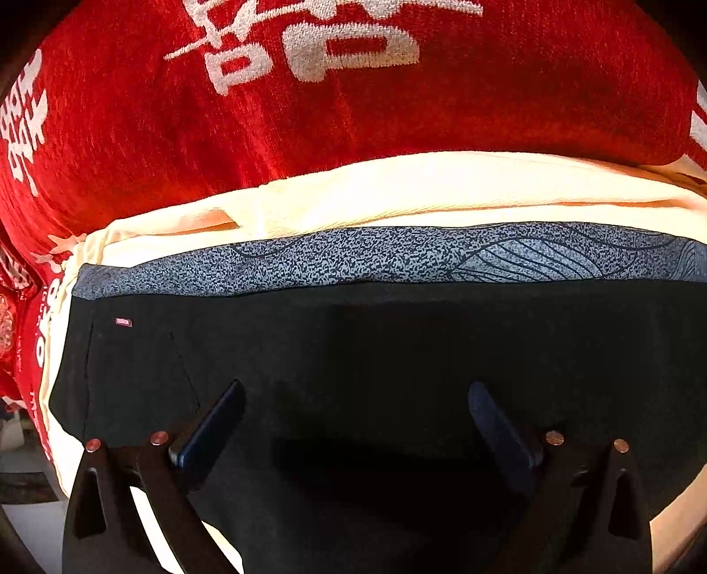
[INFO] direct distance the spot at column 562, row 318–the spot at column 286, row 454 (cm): 16
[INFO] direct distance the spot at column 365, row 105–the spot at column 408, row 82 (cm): 3
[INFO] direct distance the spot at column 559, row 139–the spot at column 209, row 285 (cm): 27
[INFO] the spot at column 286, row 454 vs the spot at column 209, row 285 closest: spot at column 286, row 454
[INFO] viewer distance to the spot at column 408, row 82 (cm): 12
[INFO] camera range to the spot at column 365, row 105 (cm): 14
